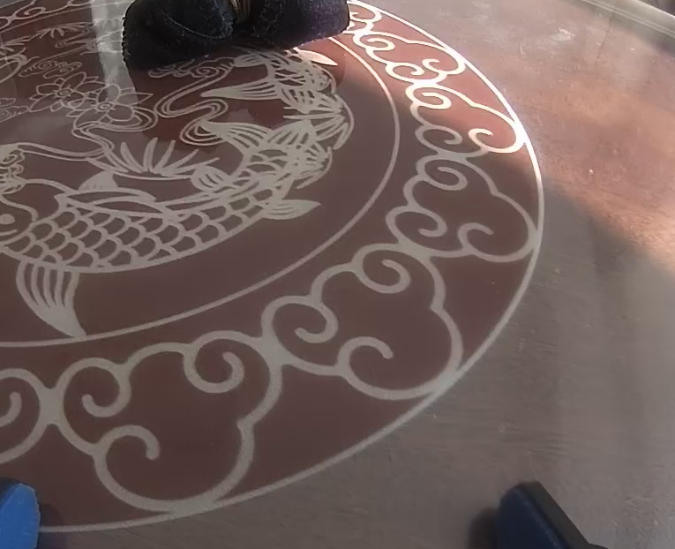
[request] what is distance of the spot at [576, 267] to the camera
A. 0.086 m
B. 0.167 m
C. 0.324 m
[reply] B.
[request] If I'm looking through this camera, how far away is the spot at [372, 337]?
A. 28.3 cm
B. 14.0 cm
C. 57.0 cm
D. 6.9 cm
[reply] B.
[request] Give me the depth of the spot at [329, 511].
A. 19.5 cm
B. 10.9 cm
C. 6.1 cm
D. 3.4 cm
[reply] B.
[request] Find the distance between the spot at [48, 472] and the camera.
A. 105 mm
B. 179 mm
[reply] A.
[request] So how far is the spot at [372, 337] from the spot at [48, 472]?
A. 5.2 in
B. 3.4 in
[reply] B.
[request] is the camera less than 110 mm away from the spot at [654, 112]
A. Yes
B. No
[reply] B.
